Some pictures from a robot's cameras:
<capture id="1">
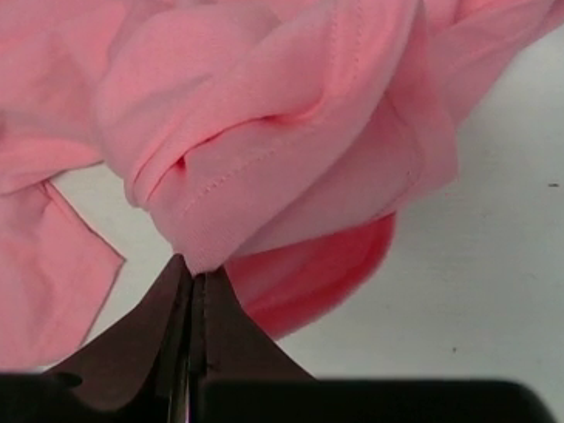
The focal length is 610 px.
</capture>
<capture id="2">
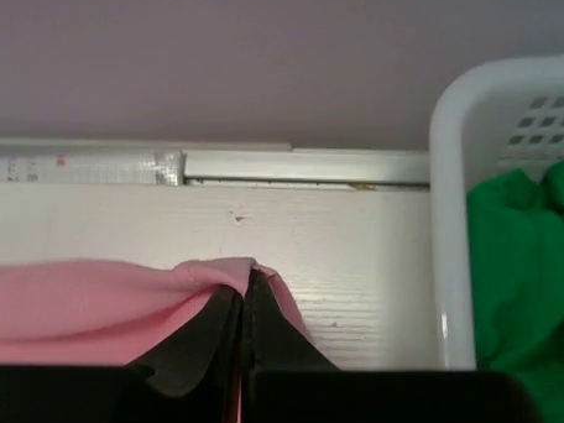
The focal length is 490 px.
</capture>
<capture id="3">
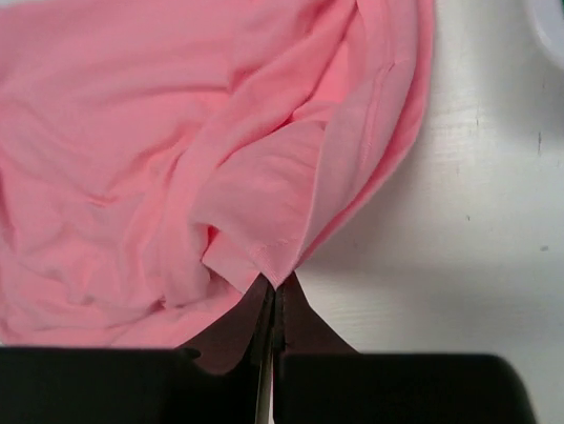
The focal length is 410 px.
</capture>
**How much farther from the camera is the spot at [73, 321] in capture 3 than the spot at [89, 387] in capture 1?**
0.316m

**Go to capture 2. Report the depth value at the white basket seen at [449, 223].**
0.209m

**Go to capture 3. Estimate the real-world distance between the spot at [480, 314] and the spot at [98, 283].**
0.314m

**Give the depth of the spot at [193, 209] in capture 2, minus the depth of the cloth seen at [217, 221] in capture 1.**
0.187m

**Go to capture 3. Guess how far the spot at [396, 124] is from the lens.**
0.276m

